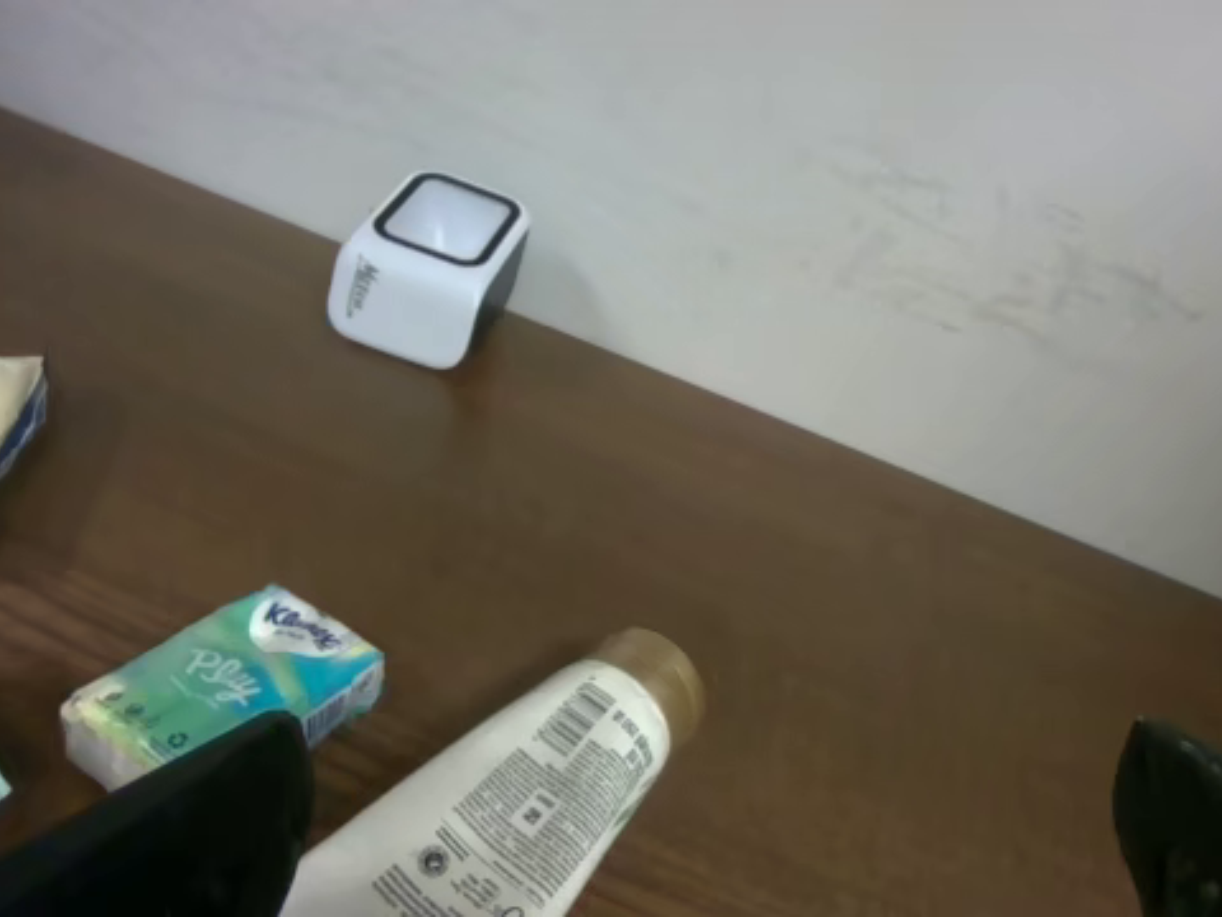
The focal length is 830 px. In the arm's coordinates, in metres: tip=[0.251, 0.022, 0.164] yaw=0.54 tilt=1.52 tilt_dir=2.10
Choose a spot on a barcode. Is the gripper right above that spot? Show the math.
Barcode: pixel (571, 727)
Where the gripper would land: below the picture
Error right in the picture ~ -0.004 m
Error up in the picture ~ 0.122 m
Picture right, in the arm's axes = (cos(yaw), sin(yaw)) = (cos(0.54), sin(0.54)) = (0.858, 0.514)
Picture up, in the arm's axes = (-sin(yaw), cos(yaw)) = (-0.514, 0.858)
Move = error right * picture right + error up * picture up = -0.004 * (0.858, 0.514) + 0.122 * (-0.514, 0.858) = (-0.066, 0.103) m
Target = tip + move = (0.251, 0.022) + (-0.066, 0.103) = (0.185, 0.125) m
Length of the move = sqrt((-0.066)**2 + 0.103**2) = 0.122 m
Lined up (within 0.02 m)? 0.122 >= 0.02, so no
